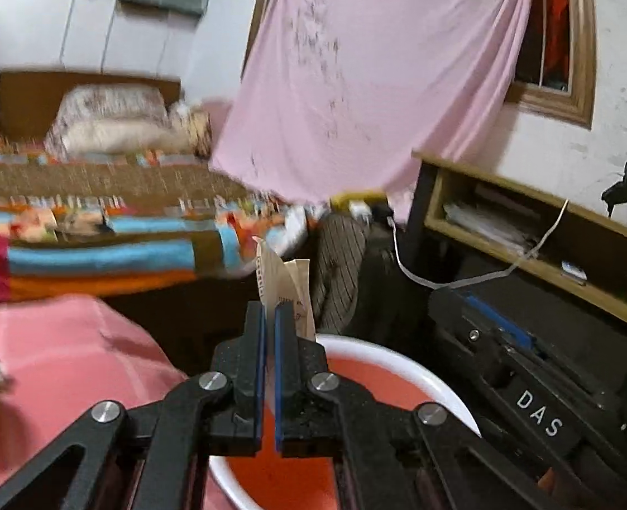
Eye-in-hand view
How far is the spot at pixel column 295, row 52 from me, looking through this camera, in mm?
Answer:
About 1462 mm.
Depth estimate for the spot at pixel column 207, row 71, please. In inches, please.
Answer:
83.6 in, roughly.
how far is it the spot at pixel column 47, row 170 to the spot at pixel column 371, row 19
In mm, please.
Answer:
Looks like 1542 mm.
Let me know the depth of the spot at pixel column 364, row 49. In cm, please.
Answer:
I'd estimate 119.5 cm.
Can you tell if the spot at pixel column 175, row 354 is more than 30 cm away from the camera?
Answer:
Yes.
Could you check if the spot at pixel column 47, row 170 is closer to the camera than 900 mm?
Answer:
No.
